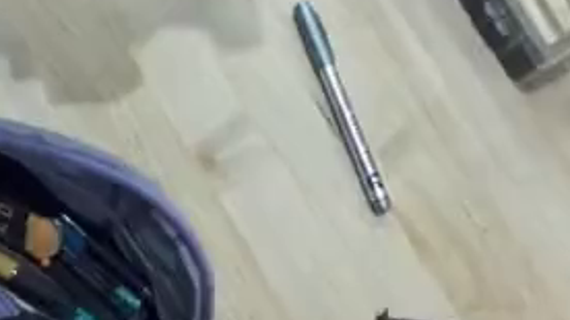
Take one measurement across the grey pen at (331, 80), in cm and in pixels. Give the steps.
True size ≈ 14.3 cm
Edges: (300, 3), (384, 211)
Size in the image = √((384 − 300)² + (211 − 3)²) = 224 px
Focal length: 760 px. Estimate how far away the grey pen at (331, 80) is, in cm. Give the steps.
Depth = focal length × true size / size in the image = 760 × 14.3 / 224 = 48.5 cm
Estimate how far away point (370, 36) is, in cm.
49.6
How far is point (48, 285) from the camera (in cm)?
37.9
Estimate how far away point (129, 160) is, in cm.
43.7
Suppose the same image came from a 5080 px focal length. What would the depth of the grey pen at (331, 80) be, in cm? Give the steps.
Depth = focal length × true size / size in the image = 5080 × 14.3 / 224 = 324.3 cm
